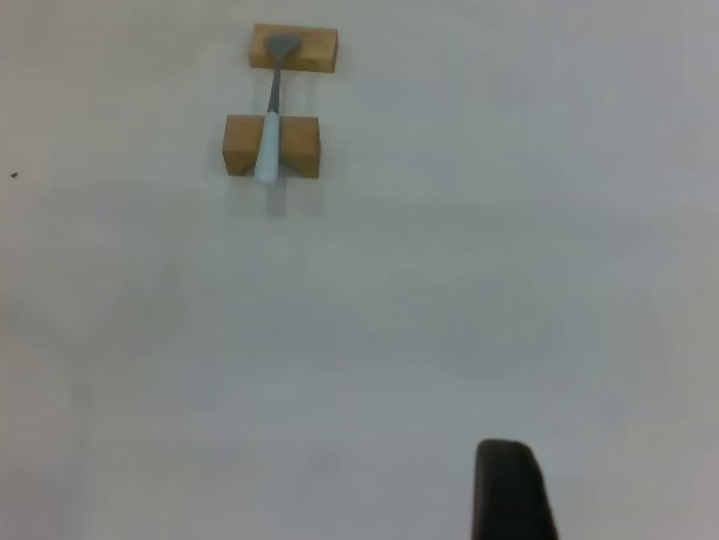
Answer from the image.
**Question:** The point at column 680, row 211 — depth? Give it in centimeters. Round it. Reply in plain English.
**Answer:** The point at column 680, row 211 sits 54 centimeters from the camera.

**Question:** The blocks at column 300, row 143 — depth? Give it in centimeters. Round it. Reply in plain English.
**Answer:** The blocks at column 300, row 143 sits 53 centimeters from the camera.

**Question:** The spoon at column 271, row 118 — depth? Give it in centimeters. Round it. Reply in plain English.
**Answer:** The spoon at column 271, row 118 sits 54 centimeters from the camera.

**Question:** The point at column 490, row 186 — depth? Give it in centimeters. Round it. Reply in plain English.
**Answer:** The point at column 490, row 186 sits 55 centimeters from the camera.

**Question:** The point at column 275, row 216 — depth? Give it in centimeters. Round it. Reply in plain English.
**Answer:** The point at column 275, row 216 sits 54 centimeters from the camera.

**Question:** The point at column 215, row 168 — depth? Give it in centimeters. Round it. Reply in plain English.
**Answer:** The point at column 215, row 168 sits 55 centimeters from the camera.

